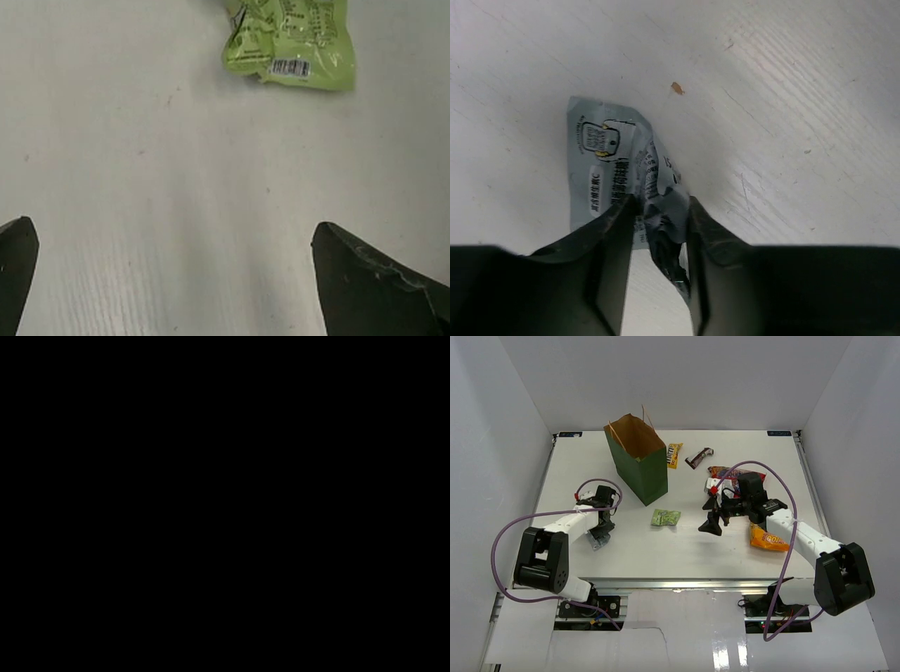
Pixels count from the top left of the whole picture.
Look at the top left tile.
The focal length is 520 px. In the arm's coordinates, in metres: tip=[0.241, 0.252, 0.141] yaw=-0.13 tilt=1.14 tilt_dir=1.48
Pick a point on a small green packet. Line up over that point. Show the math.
Small green packet: pixel (281, 17)
Where the gripper would land: (200, 266)
Offset right in the image ≈ 0.044 m
Offset up in the image ≈ 0.129 m
Image right, in the arm's axes = (cos(yaw), sin(yaw)) = (cos(-0.13), sin(-0.13)) = (0.992, -0.130)
Image up, in the arm's axes = (-sin(yaw), cos(yaw)) = (0.130, 0.992)
Move = offset right × image right + offset up × image up = 0.044 × (0.992, -0.130) + 0.129 × (0.130, 0.992) = (0.060, 0.122) m
Goal = tip + move = (0.241, 0.252) + (0.060, 0.122) = (0.301, 0.374) m
Length of the move = √(0.060² + 0.122²) = 0.136 m
Lined up before the move (within 0.02 m)? 0.136 ≥ 0.02, so no
